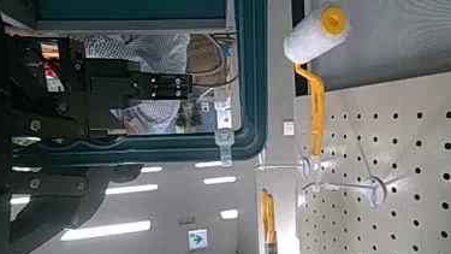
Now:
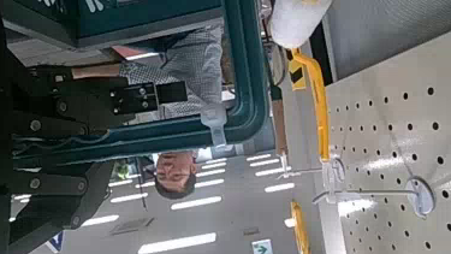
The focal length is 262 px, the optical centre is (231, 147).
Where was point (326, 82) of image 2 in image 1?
[302, 92]
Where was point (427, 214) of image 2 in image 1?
[378, 204]
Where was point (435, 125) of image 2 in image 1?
[395, 141]
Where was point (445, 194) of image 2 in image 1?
[394, 190]
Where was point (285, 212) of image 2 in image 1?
[223, 204]
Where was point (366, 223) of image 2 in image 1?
[323, 211]
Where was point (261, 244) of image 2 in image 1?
[197, 234]
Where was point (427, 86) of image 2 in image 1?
[394, 111]
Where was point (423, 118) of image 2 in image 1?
[387, 134]
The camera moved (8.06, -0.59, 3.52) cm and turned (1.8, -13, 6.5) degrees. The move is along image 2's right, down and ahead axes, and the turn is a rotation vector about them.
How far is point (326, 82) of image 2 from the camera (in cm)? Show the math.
Match in image 1: (302, 92)
Lens distortion: small
Corrected for the turn = (302, 92) rotated by (-1.8, 13, -6.5) degrees = (363, 84)
Shift in x = 363 − 326 = 37 px
Pixels from centre = 363 − 231 = 132 px
Depth = (focal length × move right − pixels from centre × move ahead) ÷ shift = (262 × 8.06 − 132 × 3.52) ÷ 37 = (2111.72 − 464.64) ÷ 37 = 1647.08 ÷ 37 = 44.5 cm
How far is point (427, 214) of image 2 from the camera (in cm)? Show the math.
Match in image 1: (378, 204)
Lens distortion: small
Corrected for the turn = (378, 204) rotated by (-1.8, 13, -6.5) degrees = (478, 200)
Shift in x = 478 − 427 = 51 px
Pixels from centre = 478 − 231 = 247 px
Depth = (focal length × move right − pixels from centre × move ahead) ÷ shift = (262 × 8.06 − 247 × 3.52) ÷ 51 = (2111.72 − 869.44) ÷ 51 = 1242.28 ÷ 51 = 24.4 cm
